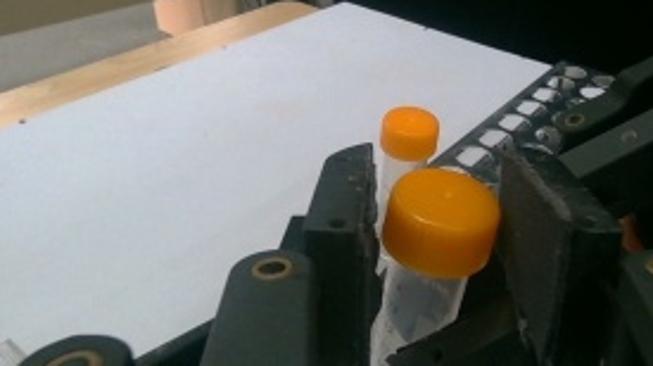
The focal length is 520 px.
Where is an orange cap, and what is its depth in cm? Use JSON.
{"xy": [442, 217], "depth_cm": 9.2}
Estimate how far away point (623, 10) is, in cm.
98.8
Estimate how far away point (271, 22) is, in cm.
64.3
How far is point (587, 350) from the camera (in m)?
0.08
